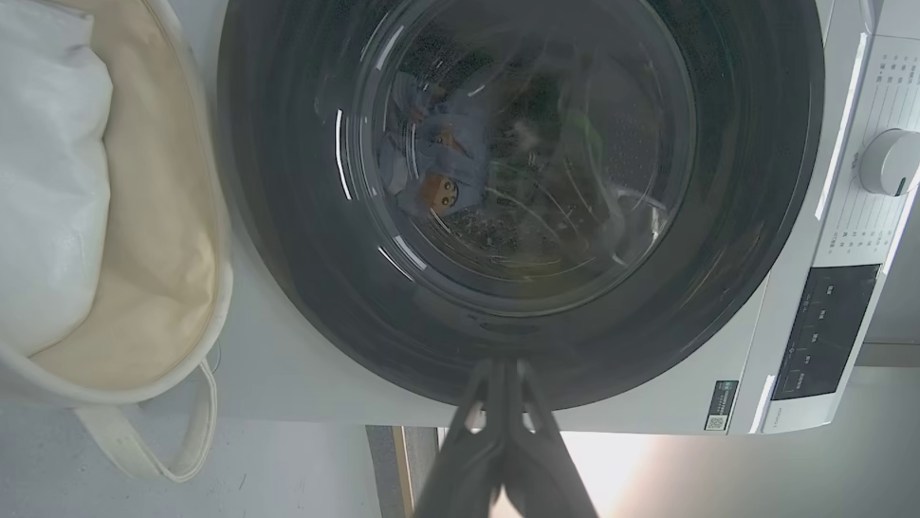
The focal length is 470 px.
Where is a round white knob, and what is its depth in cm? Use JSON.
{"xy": [893, 164], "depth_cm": 42.8}
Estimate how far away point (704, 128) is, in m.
0.41
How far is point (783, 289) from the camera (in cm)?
46.4
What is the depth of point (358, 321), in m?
0.47
